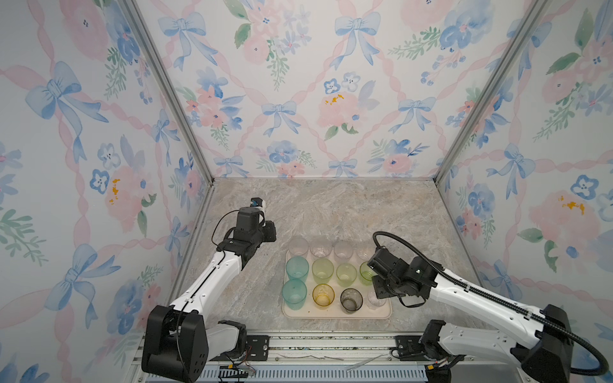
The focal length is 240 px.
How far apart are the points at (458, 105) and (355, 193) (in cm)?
56.6
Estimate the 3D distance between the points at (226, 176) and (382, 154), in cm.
81.6
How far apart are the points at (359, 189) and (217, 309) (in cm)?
81.8
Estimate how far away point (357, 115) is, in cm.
102.3
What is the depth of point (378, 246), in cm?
71.4
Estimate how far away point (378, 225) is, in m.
1.07
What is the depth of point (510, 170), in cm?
83.2
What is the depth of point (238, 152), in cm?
115.9
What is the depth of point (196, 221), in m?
1.14
